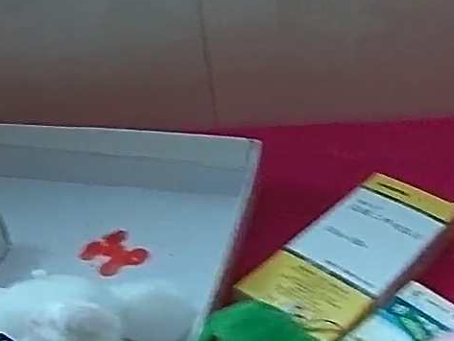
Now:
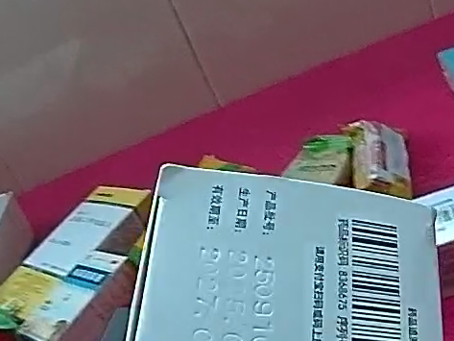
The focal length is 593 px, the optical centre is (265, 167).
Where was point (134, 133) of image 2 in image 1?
[379, 109]
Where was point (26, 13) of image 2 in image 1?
out of view
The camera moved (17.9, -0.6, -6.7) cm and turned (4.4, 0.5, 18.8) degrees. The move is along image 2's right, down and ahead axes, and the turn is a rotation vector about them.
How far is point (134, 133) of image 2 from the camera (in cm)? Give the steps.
Match in image 1: (379, 109)
Lens distortion: small
With the camera's turn undone = (379, 109) rotated by (-4.4, -0.5, -18.8) degrees = (356, 121)
Shift in x = 356 - 134 = 222 px
Pixels from centre = 356 - 265 = 91 px
Depth = (focal length * move right - pixels from centre * move ahead) / shift = (593 * 17.9 - 91 * (-6.7)) / 222 = (10614.7 - (-609.7)) / 222 = 11224.4 / 222 = 50.6 cm
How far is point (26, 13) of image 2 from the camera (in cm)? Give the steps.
Match in image 1: out of view, so can't triangulate
Depth ~ 43.9 cm
